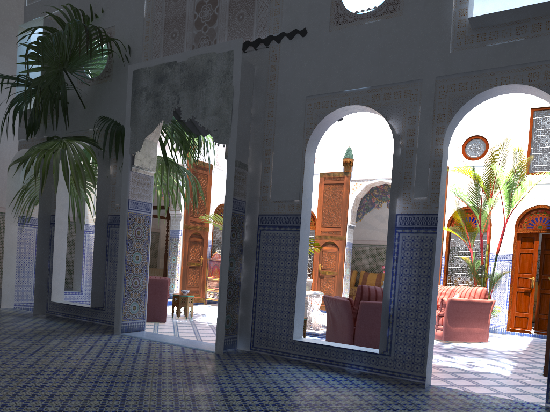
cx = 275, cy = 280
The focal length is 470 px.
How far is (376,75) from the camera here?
10.7ft

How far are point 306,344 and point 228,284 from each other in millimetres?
777

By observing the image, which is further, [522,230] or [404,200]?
[522,230]

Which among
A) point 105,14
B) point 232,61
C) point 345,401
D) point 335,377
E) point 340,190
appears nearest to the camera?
point 345,401

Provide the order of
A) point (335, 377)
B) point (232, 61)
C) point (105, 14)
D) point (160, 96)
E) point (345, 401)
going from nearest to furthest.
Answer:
point (345, 401) < point (335, 377) < point (232, 61) < point (160, 96) < point (105, 14)

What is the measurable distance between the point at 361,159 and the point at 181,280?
12.4ft

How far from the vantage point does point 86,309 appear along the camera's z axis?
16.1 feet

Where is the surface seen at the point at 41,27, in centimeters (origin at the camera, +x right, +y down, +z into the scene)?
(-233, -253, 470)

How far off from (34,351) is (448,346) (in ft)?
13.9

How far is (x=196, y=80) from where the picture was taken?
3.74m

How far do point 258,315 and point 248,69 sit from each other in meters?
1.96

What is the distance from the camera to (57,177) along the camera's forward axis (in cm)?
446

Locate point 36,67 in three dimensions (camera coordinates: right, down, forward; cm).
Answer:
(-255, -227, 503)

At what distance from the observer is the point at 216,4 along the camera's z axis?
13.2 ft

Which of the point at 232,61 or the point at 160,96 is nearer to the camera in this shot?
the point at 232,61

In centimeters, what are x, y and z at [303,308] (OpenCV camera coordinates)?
(21, 21, 352)

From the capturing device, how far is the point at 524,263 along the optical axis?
22.6 feet

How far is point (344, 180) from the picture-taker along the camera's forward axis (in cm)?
830

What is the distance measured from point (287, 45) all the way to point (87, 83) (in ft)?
7.97

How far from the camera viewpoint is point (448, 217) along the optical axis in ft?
24.4

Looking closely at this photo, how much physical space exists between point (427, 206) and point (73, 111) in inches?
155

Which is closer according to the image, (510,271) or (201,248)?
(510,271)

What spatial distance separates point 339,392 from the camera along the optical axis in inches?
107
